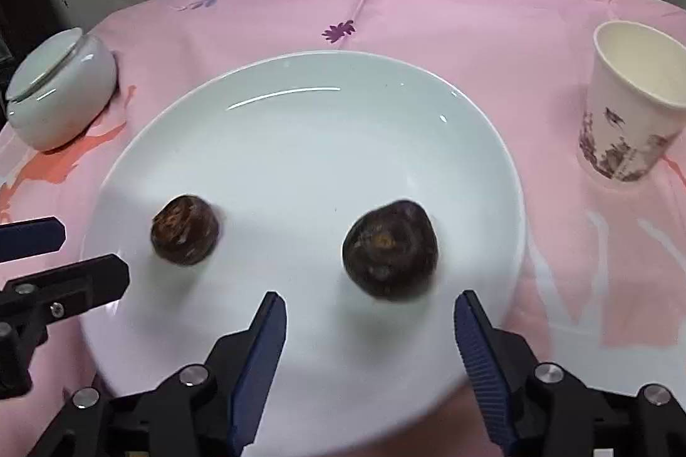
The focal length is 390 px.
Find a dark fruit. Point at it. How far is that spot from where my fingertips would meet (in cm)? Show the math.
Where the fingertips would meet: pixel (376, 309), depth ≈ 12.9 cm
Dark fruit: pixel (389, 250), depth ≈ 17.1 cm
Ahead = object depth − fingertip depth = 17.1 − 12.9 = 4.2 cm
Right of the fingertips ≈ 0.6 cm
Down from the fingertips ≈ -1.6 cm
Straight-line distance = √(ahead² + right² + down²) = √(4.2² + 0.6² + (-1.6)²) = 4.5 cm
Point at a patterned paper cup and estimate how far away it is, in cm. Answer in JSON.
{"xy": [650, 109], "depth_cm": 14.2}
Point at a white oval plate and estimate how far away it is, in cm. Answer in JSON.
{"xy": [295, 145], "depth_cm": 24.6}
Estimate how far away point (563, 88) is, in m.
0.248
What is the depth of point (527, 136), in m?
0.231
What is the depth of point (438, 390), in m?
0.131
